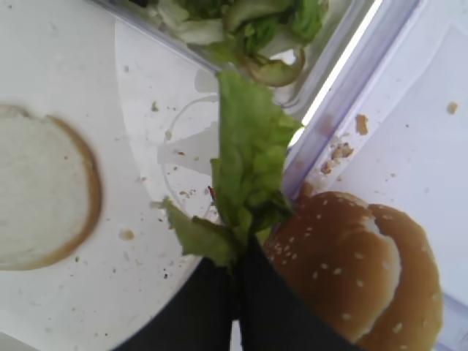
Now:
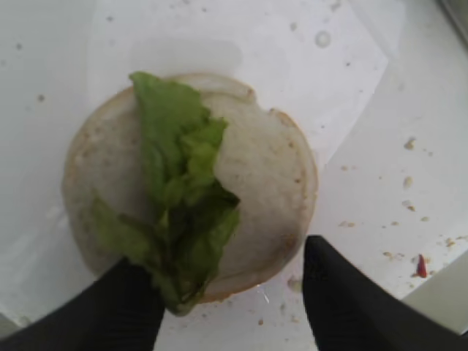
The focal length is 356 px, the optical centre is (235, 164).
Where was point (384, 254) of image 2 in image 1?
[180, 193]
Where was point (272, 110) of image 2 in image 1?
[46, 116]
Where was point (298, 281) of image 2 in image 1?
[126, 232]
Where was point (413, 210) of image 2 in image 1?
[185, 153]
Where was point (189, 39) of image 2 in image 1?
out of view
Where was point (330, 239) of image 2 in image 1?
[134, 194]
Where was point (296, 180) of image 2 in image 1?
[65, 157]
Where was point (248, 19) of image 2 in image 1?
[3, 65]
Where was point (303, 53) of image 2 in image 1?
[47, 72]
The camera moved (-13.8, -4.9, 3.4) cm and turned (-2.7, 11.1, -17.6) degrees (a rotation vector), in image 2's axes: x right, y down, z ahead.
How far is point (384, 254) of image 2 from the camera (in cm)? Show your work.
In image 1: (180, 193)
Lens distortion: small
Corrected for the turn = (180, 193) rotated by (2.7, -11.1, 17.6) degrees = (103, 148)
Parallax in x = 103 - 384 = -281 px
Pixels from centre = 103 - 235 = -132 px
Depth = (focal length × move right - pixels from centre × move ahead) / parallax = (356 × (-13.8) - (-132) × 3.4) / (-281) = (-4912.8 - (-448.8)) / (-281) = -4464 / (-281) = 15.9 cm
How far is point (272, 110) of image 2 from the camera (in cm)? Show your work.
In image 1: (46, 116)
Lens distortion: small
Corrected for the turn = (46, 116) rotated by (2.7, -11.1, 17.6) degrees = (-25, 17)
Parallax in x = -25 - 272 = -297 px
Pixels from centre = -25 - 235 = -260 px
Depth = (focal length × move right - pixels from centre × move ahead) / parallax = (356 × (-13.8) - (-260) × 3.4) / (-297) = (-4912.8 - (-884)) / (-297) = -4028.8 / (-297) = 13.6 cm
